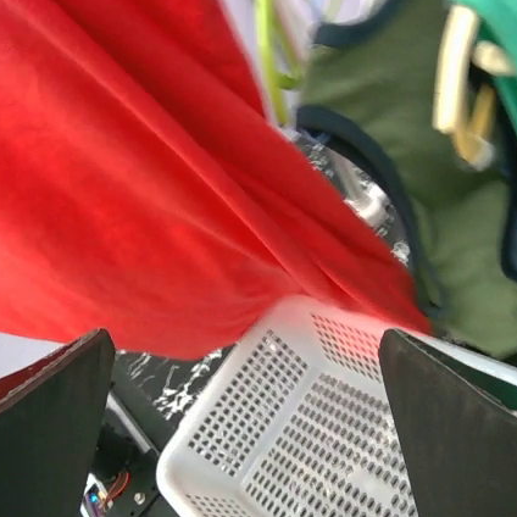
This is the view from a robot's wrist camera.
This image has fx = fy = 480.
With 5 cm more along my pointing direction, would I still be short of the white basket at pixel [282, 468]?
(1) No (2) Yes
(2)
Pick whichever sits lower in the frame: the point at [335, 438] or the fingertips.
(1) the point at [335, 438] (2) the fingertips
(1)
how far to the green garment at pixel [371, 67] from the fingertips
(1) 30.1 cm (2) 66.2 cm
(1)
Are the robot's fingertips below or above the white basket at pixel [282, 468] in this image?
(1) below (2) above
(2)
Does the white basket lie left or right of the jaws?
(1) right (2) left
(1)
